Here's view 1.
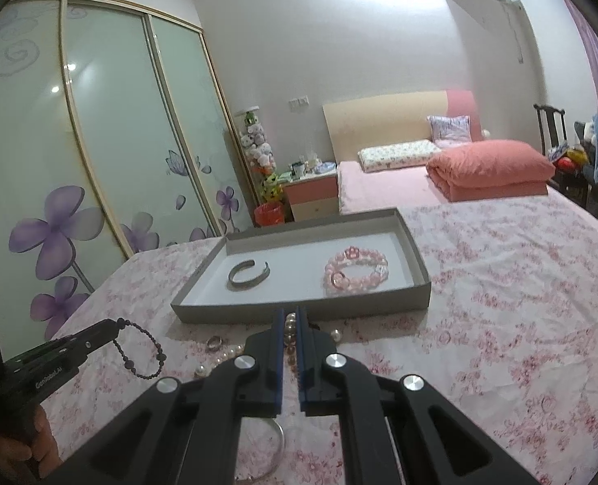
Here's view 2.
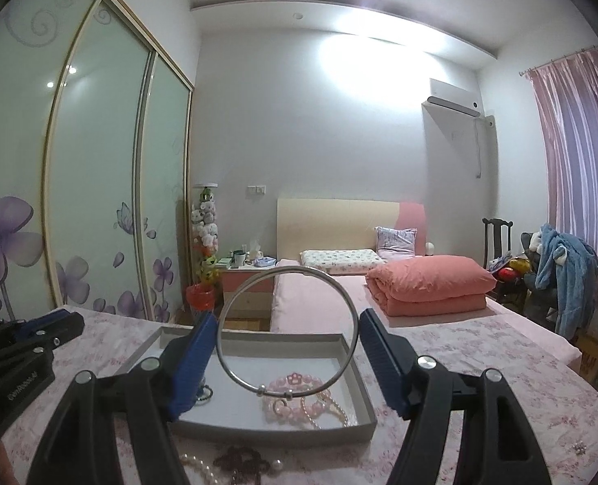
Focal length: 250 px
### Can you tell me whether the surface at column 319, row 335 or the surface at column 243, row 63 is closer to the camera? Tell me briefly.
Pretty sure it's the surface at column 319, row 335.

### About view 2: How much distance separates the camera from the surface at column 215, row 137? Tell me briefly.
Its depth is about 86.1 inches.

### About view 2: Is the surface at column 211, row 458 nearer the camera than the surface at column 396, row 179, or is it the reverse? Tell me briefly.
Going with the surface at column 211, row 458.

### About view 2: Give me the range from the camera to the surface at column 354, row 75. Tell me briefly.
I'd estimate 85.2 inches.

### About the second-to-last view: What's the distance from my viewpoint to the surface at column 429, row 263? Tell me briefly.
Its depth is about 11.8 inches.

